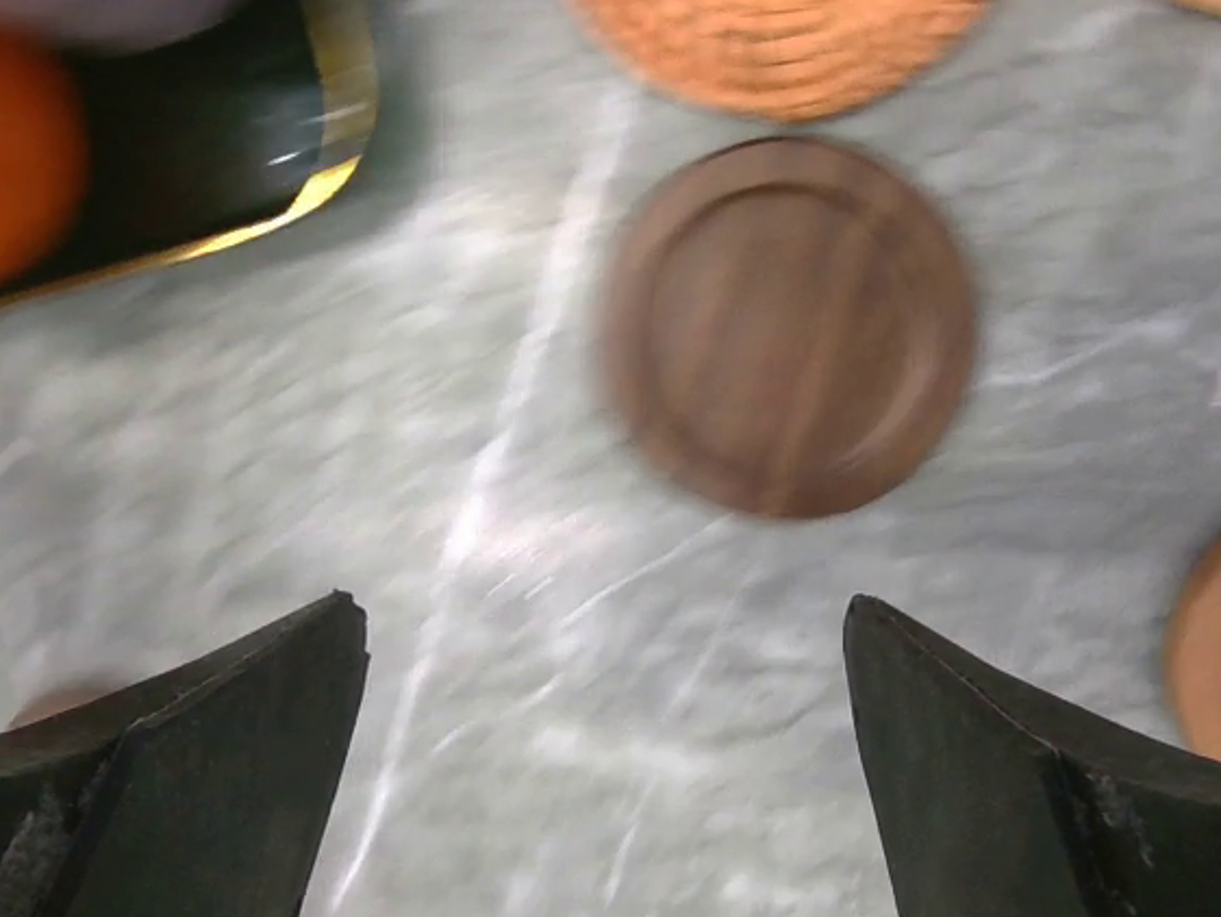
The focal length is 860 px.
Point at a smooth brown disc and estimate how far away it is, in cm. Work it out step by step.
Position in the image: (787, 316)
Edges: (788, 140), (788, 516)
Span in the image = 516 - 140 = 376 px
Actual span: about 8.7 cm
Distance from the camera = focal length * actual span / span in the image = 860 * 8.7 / 376 = 19.9 cm
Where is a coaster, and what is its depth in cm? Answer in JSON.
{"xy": [778, 55], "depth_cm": 18.8}
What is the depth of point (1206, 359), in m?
0.19
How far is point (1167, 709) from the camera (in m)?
0.21
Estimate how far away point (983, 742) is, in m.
0.09
